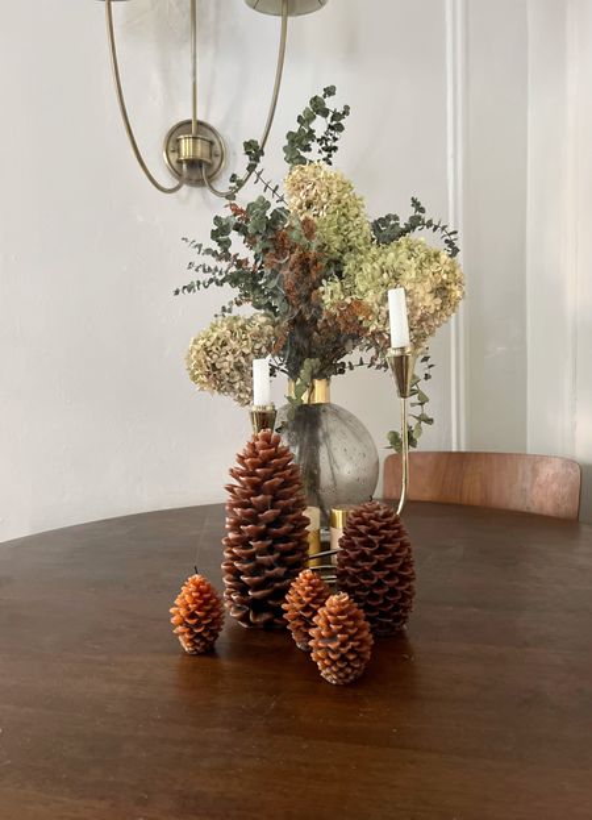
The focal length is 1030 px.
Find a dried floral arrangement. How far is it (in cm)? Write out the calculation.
Pixel: (317, 275)
Opposite edges: (244, 404), (349, 109)
Apparent size = sqrt((349 - 244)^2 + (404 - 109)^2) = 313 px
Physical size ≈ 43.8 cm
Distance = focal length * physical size / apparent size = 1030 * 43.8 / 313 = 144.1 cm
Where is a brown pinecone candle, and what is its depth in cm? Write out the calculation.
Pixel: (265, 531)
Opposite edges: (257, 625), (270, 431)
Apparent size = sqrt((270 - 257)^2 + (625 - 431)^2) = 194 px
Physical size ≈ 23.2 cm
Distance = focal length * physical size / apparent size = 1030 * 23.2 / 194 = 123.2 cm
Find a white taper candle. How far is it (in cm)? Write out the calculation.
Pixel: (399, 317)
Opposite edges: (396, 287), (400, 346)
Apparent size = sqrt((400 - 396)^2 + (346 - 287)^2) = 59 px
Physical size ≈ 7.4 cm
Distance = focal length * physical size / apparent size = 1030 * 7.4 / 59 = 129.2 cm
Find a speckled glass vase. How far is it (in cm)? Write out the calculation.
Pixel: (329, 450)
Opposite edges: (307, 395), (353, 503)
Apparent size = sqrt((353 - 307)^2 + (503 - 395)^2) = 117 px
Physical size ≈ 16.0 cm
Distance = focal length * physical size / apparent size = 1030 * 16.0 / 117 = 140.9 cm
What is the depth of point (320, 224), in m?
1.412
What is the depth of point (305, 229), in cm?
138.8
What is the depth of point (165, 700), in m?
1.052
